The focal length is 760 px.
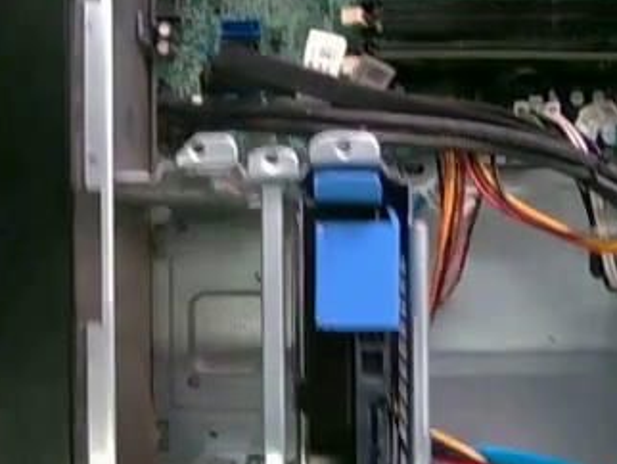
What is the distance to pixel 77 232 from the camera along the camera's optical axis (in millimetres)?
178

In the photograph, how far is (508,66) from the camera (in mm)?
299

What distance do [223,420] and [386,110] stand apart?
0.16m

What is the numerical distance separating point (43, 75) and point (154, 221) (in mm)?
172

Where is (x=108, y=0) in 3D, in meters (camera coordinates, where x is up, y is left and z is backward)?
(0.055, 0.047, -0.181)

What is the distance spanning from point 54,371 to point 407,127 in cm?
14.2

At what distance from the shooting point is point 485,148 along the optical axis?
264mm

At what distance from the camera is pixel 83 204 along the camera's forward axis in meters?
0.18

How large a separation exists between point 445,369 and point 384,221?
0.555ft

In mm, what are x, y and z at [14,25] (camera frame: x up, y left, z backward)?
(47, 67, -173)

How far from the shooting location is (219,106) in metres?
0.28

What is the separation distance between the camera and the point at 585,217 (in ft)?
1.13

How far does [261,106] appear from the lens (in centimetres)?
26.7

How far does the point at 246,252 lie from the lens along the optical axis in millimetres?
342

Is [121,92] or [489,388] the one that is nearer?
[121,92]

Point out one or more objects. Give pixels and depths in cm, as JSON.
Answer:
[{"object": "disk", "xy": [359, 269], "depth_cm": 18.7}]

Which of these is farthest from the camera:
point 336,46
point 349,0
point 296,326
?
point 349,0
